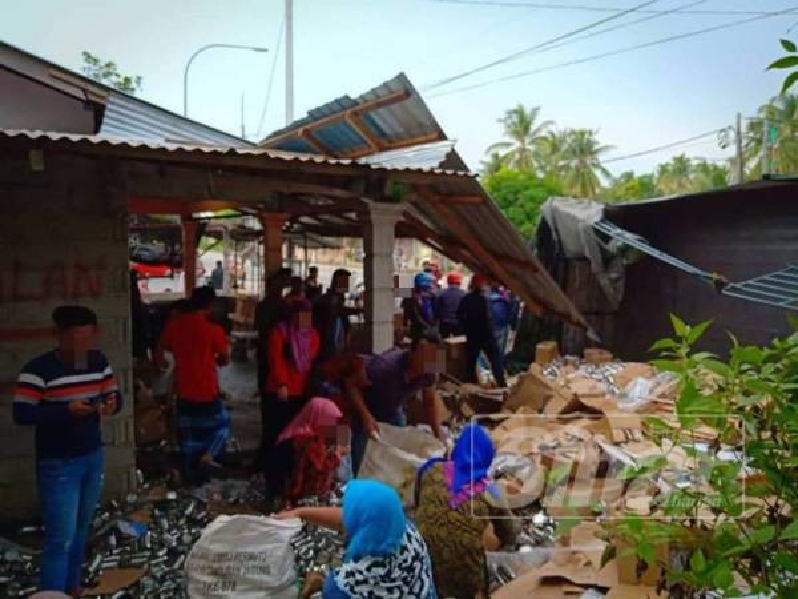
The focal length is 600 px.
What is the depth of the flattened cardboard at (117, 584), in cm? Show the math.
Edge pixels: (82, 595), (145, 570)
Real size ≈ 41.5 cm
Size in pixels = √((145 − 82)² + (595 − 570)²) = 68 px
Depth = focal length × real size / size in pixels = 600 × 41.5 / 68 = 366.2 cm
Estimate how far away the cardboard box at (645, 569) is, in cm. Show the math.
Edge pixels: (615, 559), (666, 559)
Real size ≈ 26.0 cm
Size in pixels = 666 − 615 = 51 px
Depth = focal length × real size / size in pixels = 600 × 26.0 / 51 = 305.9 cm
